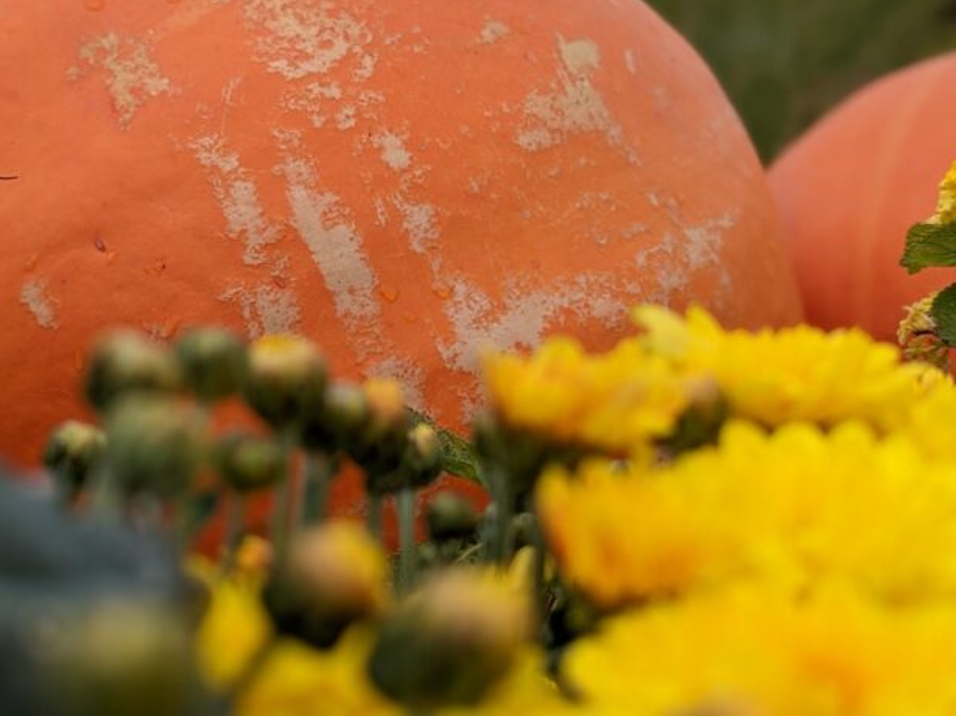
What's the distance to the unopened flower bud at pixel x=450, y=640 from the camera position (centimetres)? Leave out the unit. 25.8
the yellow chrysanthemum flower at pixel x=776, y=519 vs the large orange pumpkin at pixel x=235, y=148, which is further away large orange pumpkin
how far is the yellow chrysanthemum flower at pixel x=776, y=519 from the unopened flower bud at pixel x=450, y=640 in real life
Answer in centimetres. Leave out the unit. 5.5
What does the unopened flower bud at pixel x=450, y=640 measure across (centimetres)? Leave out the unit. 1.4
